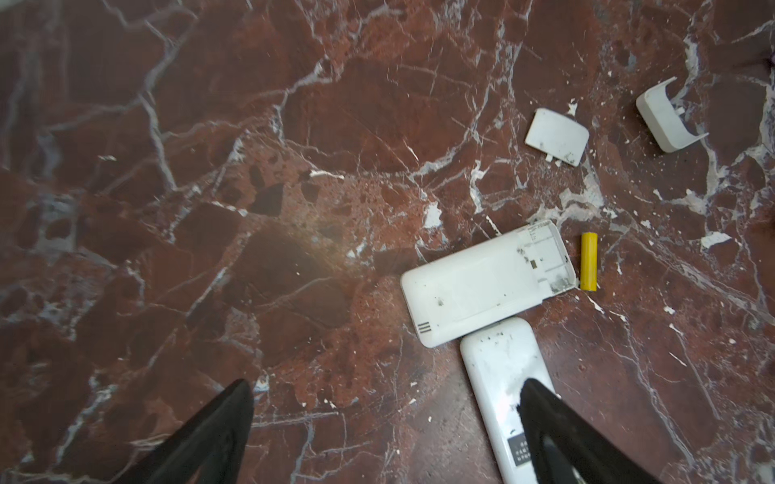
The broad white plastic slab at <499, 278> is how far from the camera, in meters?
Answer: Roughly 0.199 m from the viewpoint.
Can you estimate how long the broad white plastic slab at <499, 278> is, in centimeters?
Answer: close to 13.2 cm
